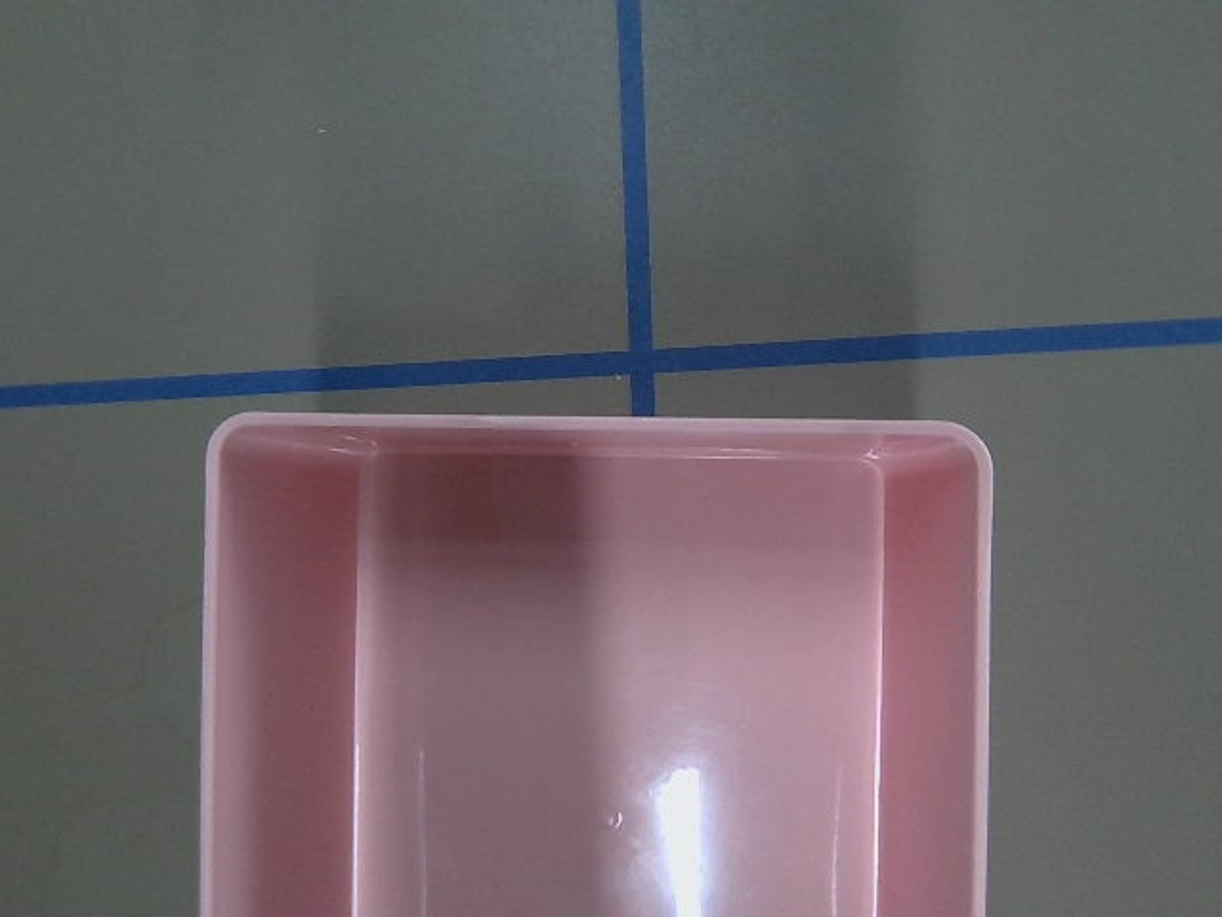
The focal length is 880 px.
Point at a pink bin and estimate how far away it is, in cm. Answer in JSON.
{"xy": [537, 667], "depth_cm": 37.7}
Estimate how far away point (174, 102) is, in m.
0.40
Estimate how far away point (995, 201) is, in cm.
36.1
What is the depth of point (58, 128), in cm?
40.2
